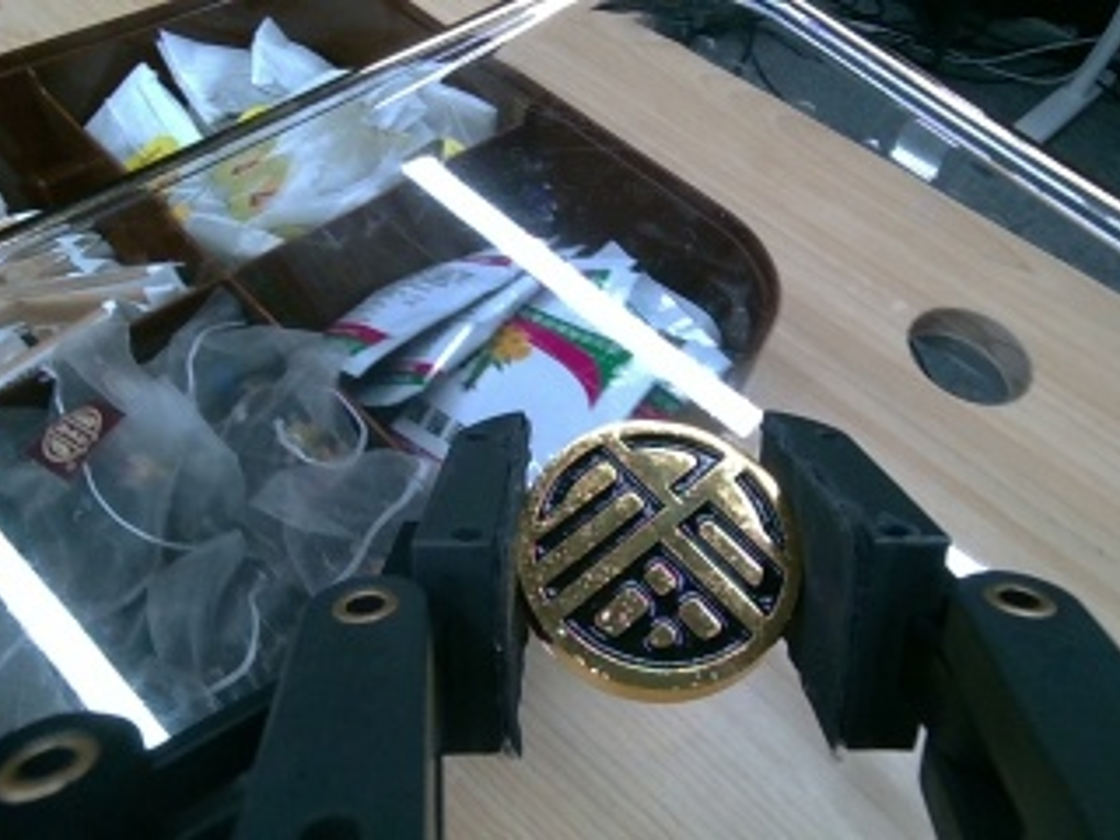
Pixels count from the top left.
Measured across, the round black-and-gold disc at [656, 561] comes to 3.1cm.
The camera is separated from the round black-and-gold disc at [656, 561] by 8.5cm.
